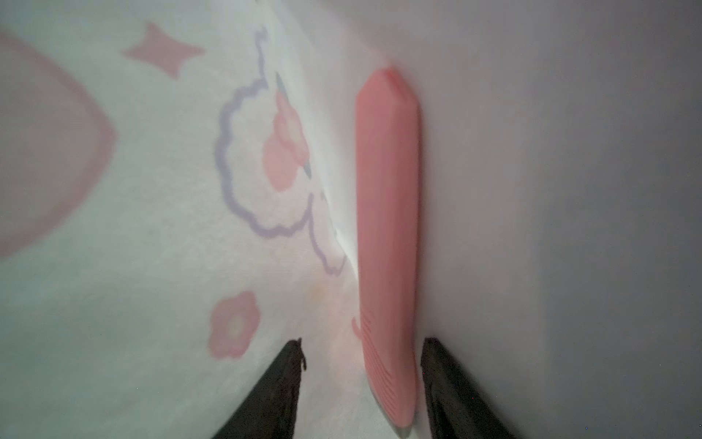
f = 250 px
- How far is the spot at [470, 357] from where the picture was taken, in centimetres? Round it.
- around 7 centimetres
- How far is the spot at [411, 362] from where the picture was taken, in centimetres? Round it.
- around 10 centimetres
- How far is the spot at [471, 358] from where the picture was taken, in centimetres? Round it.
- around 7 centimetres
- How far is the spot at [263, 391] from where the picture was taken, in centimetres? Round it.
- around 7 centimetres
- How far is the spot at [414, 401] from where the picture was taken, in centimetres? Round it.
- around 10 centimetres
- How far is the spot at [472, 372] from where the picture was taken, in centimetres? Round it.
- around 7 centimetres
